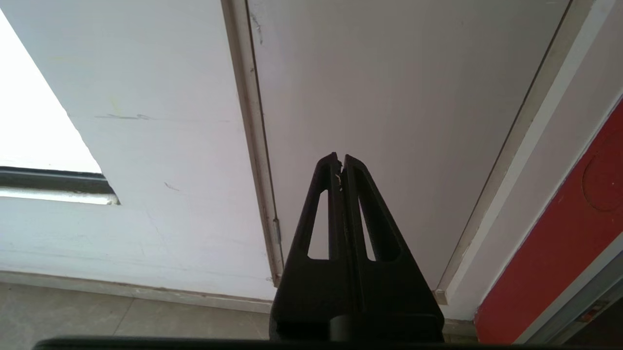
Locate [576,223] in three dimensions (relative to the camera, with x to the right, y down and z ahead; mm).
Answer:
(502, 87, 594)

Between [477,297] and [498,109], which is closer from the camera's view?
[498,109]

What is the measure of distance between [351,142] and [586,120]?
16.73 inches

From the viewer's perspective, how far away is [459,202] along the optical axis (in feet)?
2.51

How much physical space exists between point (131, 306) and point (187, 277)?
30.4 cm

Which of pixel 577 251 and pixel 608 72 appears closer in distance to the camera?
pixel 608 72

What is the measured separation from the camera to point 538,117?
0.59m

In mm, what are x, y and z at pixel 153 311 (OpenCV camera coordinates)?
(-595, 504, 1185)

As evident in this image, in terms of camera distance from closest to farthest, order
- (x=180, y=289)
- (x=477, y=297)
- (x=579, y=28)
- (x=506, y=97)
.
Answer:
(x=579, y=28), (x=506, y=97), (x=477, y=297), (x=180, y=289)

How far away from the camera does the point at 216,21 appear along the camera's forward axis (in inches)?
20.91

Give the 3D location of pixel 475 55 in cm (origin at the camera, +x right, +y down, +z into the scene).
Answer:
(28.5, -21.3, 54.6)

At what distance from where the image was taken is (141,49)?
57.7cm

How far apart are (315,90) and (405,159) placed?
0.25 meters

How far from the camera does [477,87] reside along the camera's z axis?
580 mm

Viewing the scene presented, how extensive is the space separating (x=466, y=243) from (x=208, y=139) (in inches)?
28.10

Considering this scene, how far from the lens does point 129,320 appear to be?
116.3 cm

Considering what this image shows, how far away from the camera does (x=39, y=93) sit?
29.71 inches

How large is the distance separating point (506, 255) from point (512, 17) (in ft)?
1.91

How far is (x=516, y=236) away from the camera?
76.4 centimetres

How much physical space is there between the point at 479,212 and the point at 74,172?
1120 millimetres

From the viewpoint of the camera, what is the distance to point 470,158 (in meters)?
0.68

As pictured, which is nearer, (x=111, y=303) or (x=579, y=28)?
(x=579, y=28)

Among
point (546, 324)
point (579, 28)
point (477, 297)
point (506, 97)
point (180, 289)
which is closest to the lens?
point (579, 28)
